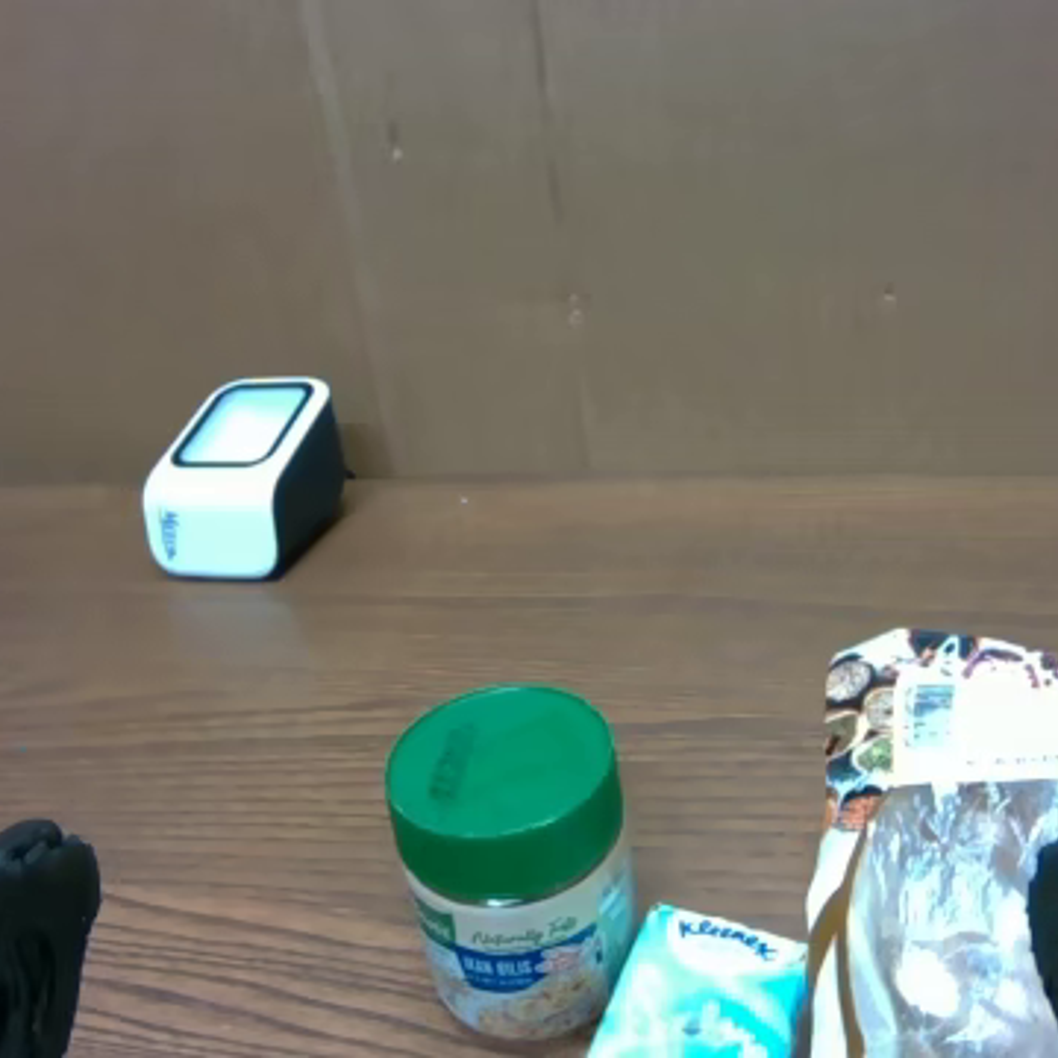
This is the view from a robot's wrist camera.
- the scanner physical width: 4.8 in
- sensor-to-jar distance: 9.7 in
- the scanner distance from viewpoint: 21.8 in
